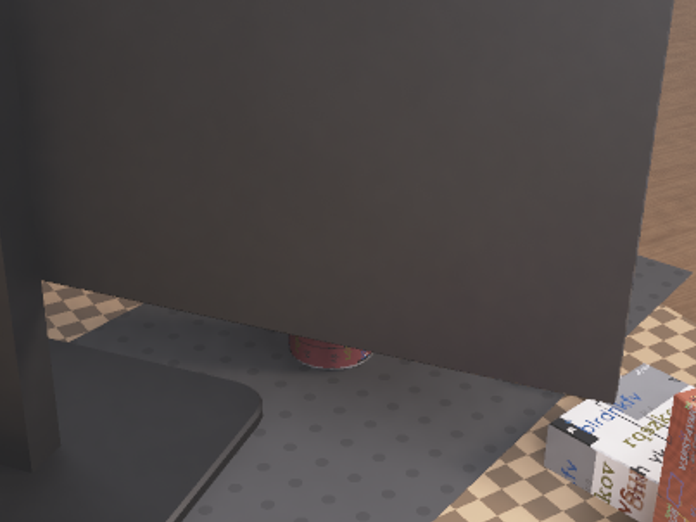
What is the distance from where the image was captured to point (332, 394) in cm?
67.6

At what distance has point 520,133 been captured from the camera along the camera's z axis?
445mm

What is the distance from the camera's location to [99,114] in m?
0.516

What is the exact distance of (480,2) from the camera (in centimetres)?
42.8

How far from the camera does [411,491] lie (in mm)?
598

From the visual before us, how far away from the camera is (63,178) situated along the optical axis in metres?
0.539

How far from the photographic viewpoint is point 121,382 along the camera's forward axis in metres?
0.667

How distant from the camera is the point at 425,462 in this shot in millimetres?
620

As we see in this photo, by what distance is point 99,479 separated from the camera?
0.590 metres
